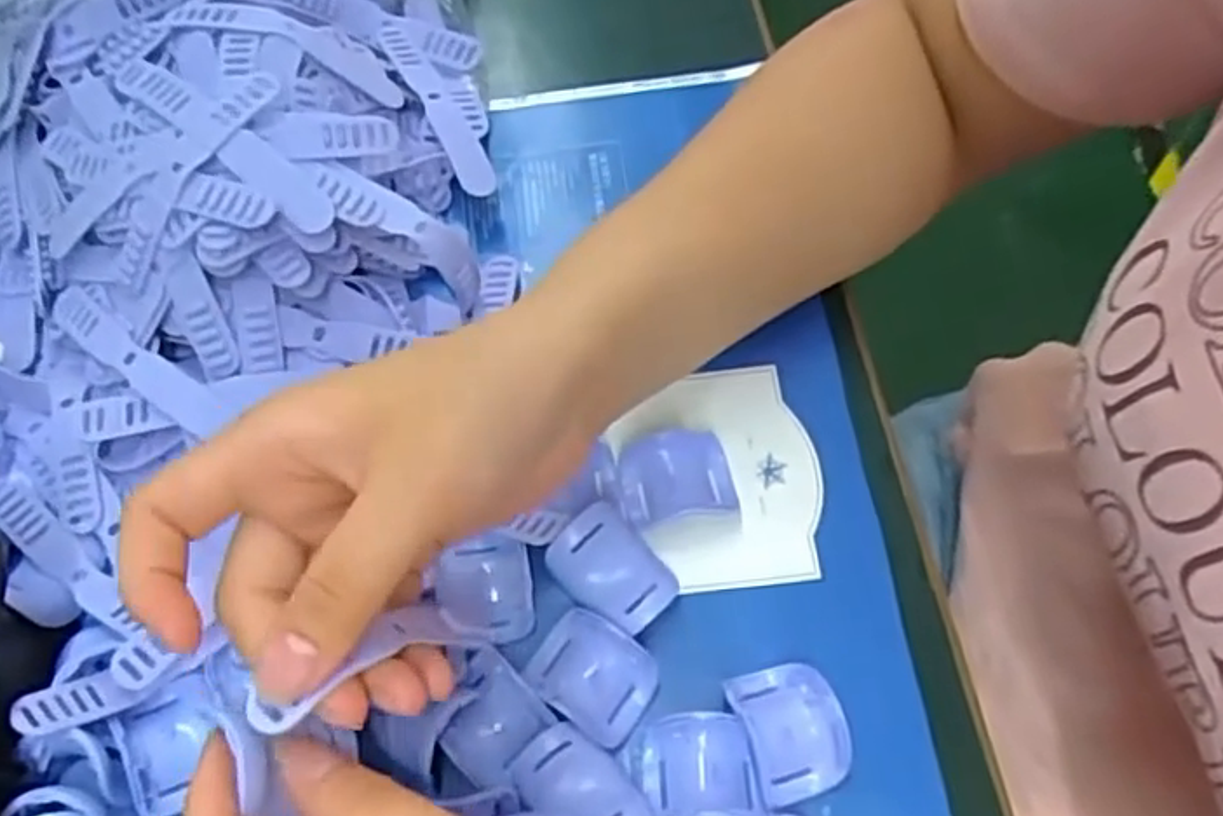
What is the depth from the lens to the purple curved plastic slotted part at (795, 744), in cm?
30.2
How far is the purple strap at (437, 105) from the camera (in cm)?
40.2
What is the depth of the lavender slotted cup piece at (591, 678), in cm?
31.1
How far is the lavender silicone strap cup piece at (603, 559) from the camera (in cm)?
32.2
